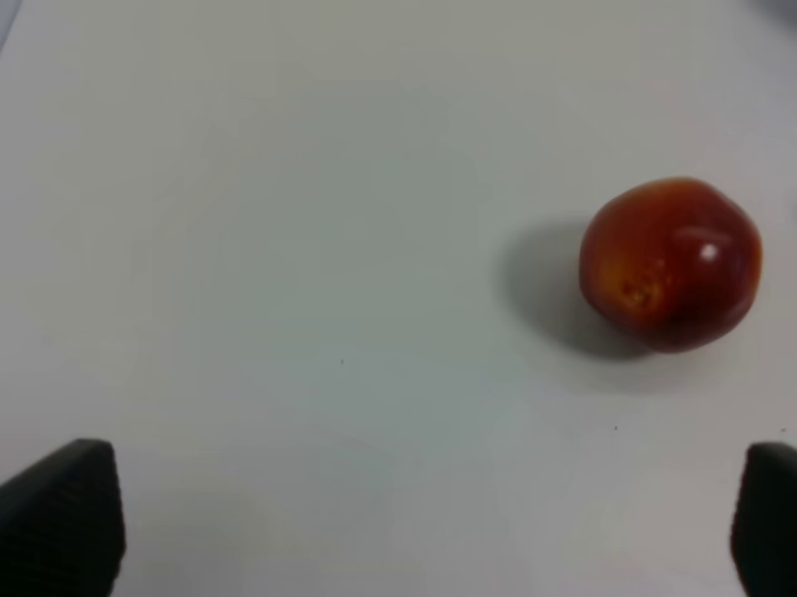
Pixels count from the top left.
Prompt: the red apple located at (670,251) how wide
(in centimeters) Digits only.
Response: 7.5

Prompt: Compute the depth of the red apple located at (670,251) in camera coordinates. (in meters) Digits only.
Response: 0.308

